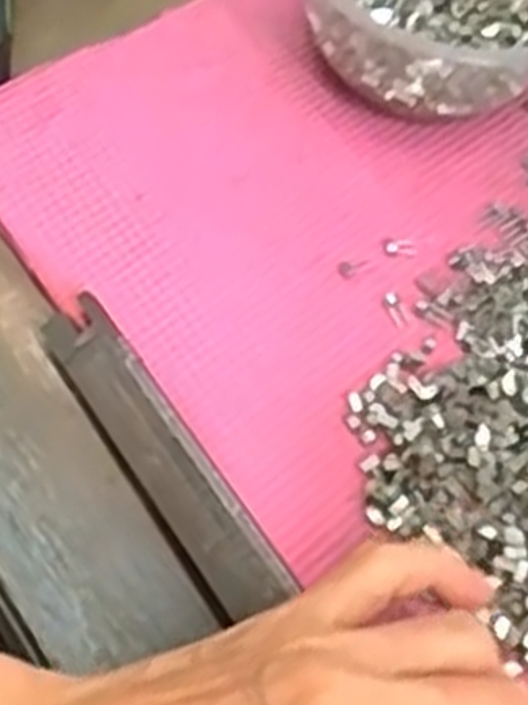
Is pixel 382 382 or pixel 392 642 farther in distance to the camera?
pixel 382 382

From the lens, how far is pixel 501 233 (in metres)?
0.40

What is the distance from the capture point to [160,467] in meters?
0.34

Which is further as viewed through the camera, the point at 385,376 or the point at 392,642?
the point at 385,376

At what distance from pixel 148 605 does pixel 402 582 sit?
7.9 cm

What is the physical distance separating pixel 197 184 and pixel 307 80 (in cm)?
6.2

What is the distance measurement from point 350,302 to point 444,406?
0.05 meters

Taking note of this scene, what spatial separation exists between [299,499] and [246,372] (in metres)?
0.04

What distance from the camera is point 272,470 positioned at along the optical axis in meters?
0.35

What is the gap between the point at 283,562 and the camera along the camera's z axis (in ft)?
1.07

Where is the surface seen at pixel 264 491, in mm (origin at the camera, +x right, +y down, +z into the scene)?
(0, 41, 345)

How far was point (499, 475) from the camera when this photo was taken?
0.34 metres

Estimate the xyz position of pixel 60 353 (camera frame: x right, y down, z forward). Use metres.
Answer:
(-0.064, 0.000, 0.357)

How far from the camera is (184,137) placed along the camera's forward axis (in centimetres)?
39.8

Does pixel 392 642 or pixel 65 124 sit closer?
pixel 392 642

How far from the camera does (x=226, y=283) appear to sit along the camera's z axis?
375 mm

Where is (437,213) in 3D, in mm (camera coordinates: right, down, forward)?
(60, -49, 396)

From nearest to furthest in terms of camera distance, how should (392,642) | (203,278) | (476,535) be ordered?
(392,642)
(476,535)
(203,278)

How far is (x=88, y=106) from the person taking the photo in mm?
396

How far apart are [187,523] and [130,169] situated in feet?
0.42

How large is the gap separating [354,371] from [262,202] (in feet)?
0.23

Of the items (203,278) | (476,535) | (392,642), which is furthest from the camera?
(203,278)

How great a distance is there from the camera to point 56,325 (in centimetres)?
36.0
